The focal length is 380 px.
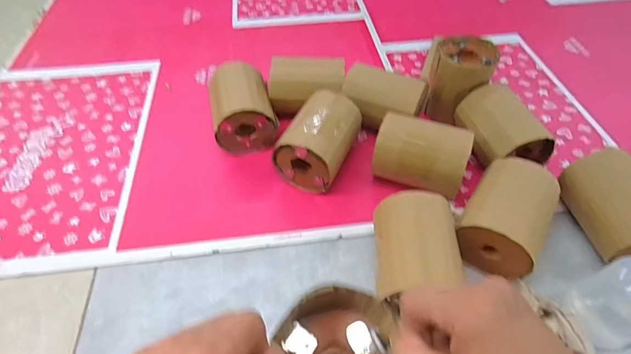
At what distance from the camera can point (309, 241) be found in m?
0.462

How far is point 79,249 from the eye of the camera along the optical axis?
45.7cm

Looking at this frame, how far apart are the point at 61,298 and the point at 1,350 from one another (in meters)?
0.067

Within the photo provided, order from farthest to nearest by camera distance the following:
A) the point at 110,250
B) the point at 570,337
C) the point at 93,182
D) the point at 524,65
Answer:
the point at 524,65, the point at 93,182, the point at 110,250, the point at 570,337

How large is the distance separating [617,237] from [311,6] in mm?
722

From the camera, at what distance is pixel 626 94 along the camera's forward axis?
834mm

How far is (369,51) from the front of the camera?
0.732m

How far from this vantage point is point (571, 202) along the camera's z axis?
45.8 centimetres

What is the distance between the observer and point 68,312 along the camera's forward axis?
0.409 meters

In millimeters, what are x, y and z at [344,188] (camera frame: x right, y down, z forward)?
(40, 15, 517)

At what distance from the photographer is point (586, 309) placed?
382 millimetres

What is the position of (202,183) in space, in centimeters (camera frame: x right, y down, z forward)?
(-15.9, 0.9, 53.1)

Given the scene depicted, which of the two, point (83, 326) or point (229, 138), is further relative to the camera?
point (229, 138)

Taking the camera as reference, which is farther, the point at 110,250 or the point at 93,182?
the point at 93,182

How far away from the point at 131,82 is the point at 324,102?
0.394 m

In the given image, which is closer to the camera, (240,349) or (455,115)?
(240,349)

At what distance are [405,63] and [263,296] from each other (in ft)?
1.652

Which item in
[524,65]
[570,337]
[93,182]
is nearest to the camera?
[570,337]

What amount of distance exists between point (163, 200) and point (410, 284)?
0.341 meters

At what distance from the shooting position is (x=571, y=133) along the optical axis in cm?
58.3

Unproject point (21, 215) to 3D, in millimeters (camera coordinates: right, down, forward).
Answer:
(-383, 50, 491)

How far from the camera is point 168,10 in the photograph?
2.766 ft

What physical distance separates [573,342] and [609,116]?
30.80 inches
